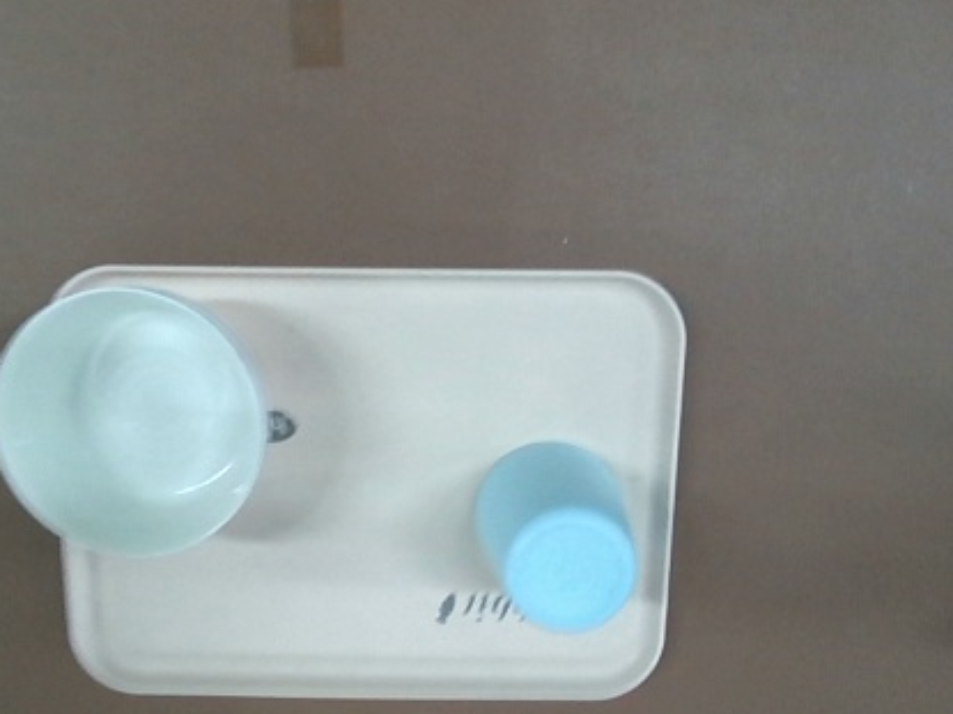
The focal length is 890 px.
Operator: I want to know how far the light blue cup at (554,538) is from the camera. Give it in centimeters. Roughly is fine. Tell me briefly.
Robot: About 36 cm.
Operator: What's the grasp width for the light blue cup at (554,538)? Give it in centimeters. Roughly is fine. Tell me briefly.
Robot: It measures about 6 cm.
